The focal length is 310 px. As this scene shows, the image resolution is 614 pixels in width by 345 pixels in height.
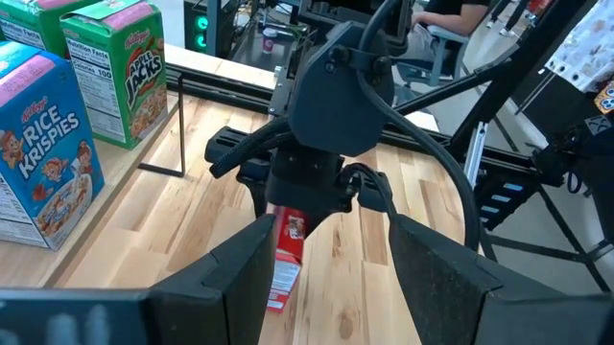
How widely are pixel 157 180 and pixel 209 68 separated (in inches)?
14.41

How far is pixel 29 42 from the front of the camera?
0.810 ft

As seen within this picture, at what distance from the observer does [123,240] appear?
0.400 m

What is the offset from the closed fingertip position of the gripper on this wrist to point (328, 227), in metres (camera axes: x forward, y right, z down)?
(0.384, 0.021, 0.064)

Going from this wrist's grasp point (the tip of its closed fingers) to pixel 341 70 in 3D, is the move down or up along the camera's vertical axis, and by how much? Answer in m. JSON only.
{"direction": "up", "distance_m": 0.078}

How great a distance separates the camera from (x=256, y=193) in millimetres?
307

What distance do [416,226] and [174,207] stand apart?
0.427 m

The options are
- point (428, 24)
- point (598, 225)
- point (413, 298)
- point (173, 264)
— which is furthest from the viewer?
point (598, 225)

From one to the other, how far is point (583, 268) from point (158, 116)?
244.8 cm

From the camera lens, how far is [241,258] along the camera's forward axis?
71 millimetres

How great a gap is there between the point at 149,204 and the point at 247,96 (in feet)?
1.071

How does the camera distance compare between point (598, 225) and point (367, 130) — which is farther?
point (598, 225)

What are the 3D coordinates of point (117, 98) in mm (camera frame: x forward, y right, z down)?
(271, -169, -68)

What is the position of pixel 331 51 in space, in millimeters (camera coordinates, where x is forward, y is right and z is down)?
(168, 12, -67)

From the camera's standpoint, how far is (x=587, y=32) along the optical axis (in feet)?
8.674

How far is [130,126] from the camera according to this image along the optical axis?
0.990ft

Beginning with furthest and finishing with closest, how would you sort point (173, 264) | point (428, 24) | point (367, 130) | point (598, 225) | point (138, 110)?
point (598, 225) → point (428, 24) → point (173, 264) → point (138, 110) → point (367, 130)

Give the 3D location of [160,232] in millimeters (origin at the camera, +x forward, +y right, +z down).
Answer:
(421, -202, 78)

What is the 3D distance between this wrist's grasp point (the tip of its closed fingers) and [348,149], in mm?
94

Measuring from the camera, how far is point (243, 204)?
0.486 m

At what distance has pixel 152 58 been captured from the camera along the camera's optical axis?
29.9 centimetres

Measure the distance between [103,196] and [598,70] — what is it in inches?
136.17

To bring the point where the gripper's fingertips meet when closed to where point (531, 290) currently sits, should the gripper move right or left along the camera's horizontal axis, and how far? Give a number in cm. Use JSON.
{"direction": "right", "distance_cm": 3.2}

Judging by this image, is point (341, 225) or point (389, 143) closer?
point (341, 225)

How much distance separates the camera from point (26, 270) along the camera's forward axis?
0.217 metres

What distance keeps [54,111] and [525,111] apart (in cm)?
380.0

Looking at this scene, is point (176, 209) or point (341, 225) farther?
point (341, 225)
